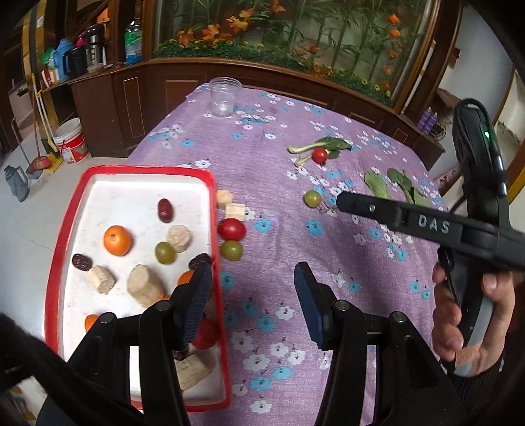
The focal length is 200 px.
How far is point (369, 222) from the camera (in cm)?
32.5
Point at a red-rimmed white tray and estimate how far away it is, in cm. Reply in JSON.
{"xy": [110, 196], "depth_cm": 24.5}
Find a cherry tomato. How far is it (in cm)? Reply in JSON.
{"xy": [232, 229], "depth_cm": 24.5}
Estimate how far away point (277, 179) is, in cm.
34.6
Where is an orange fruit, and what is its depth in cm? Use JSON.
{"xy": [117, 238], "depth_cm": 19.1}
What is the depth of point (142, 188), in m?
0.268
